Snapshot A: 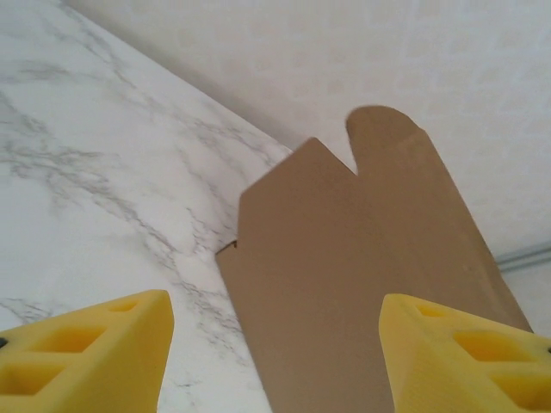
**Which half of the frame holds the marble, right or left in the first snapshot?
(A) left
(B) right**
A

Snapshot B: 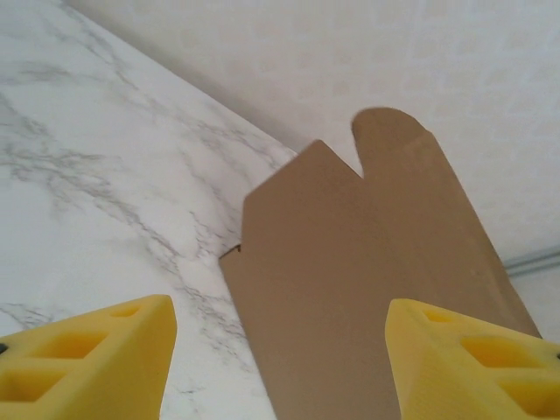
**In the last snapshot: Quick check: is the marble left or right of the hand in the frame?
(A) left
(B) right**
A

